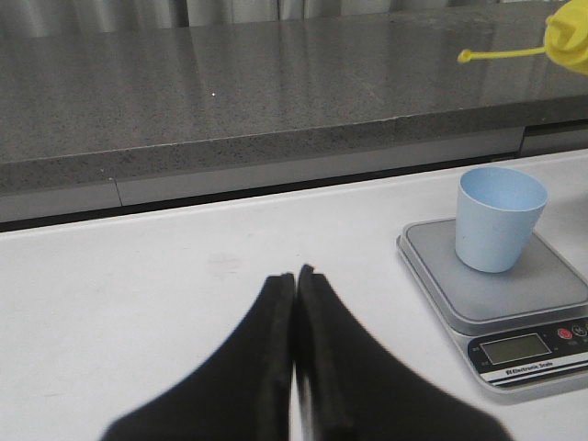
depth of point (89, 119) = 623 mm
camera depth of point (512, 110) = 639 mm
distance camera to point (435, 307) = 431 mm
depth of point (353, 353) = 80 mm
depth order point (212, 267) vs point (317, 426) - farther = point (212, 267)
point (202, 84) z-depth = 738 mm
